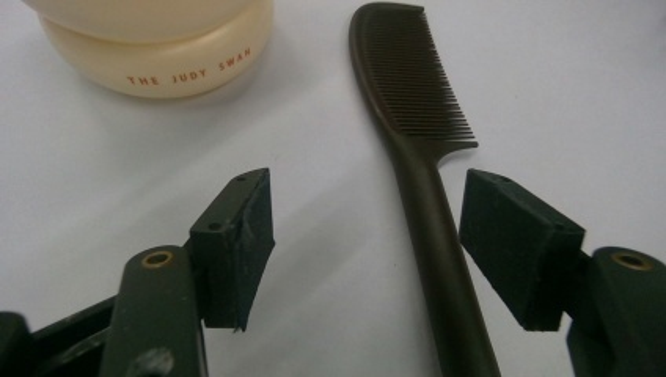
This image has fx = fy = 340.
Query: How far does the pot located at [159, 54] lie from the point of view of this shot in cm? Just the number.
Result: 13.4
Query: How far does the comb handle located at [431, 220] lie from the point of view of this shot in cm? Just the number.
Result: 13.9
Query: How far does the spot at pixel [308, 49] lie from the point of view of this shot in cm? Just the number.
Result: 18.6
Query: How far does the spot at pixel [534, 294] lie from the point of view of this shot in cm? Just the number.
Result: 7.4
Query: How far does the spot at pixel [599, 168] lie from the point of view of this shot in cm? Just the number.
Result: 17.4
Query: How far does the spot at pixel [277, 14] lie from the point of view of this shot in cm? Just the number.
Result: 19.5
